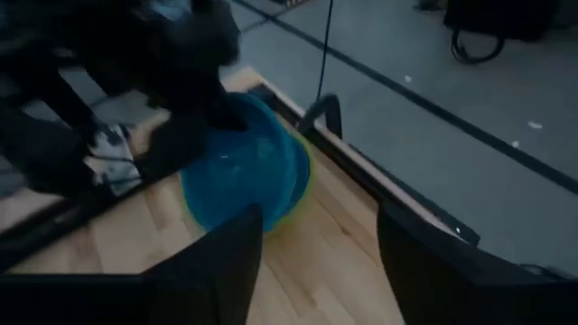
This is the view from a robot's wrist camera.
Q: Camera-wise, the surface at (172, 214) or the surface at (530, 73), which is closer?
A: The surface at (172, 214).
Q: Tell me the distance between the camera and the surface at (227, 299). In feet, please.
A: Approximately 0.2 ft.
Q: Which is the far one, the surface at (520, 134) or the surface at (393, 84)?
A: The surface at (393, 84).
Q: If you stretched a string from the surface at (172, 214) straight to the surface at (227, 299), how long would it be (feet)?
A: Approximately 1.5 ft.
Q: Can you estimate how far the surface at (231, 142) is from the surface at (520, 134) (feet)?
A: Approximately 5.7 ft.
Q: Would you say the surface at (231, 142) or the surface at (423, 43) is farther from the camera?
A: The surface at (423, 43).
